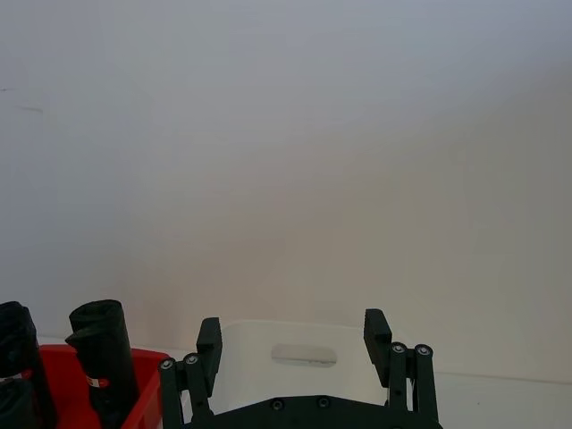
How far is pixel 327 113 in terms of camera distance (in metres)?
0.409

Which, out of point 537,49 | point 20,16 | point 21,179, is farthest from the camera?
point 21,179

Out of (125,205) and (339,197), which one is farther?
(125,205)

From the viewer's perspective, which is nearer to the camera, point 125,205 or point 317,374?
point 317,374

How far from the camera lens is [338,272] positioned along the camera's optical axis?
0.470 meters

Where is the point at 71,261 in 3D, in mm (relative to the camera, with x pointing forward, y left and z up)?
(513, 312, -68)

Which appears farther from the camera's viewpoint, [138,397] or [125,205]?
[125,205]

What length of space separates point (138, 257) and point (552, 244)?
21.28 inches

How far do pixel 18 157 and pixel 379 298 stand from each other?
52.3cm

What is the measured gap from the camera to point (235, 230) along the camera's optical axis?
46.8cm

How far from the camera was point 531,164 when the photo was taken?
400 mm

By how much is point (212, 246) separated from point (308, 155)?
17.9 centimetres

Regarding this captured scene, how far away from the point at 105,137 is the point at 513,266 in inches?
21.38

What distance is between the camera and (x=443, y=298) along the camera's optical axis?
1.522ft

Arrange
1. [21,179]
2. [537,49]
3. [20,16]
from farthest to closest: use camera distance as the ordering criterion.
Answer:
[21,179], [20,16], [537,49]

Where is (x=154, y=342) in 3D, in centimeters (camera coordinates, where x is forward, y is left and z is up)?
(54.3, 20.2, -19.8)

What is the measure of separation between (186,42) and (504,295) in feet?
1.651

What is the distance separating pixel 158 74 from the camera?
41.8 cm

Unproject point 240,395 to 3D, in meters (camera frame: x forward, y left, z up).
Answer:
(0.429, 0.053, -0.222)

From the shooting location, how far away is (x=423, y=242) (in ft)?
1.454

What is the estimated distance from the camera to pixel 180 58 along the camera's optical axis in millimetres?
409

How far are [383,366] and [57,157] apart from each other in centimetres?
49.3

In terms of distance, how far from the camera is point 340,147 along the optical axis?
0.419 metres
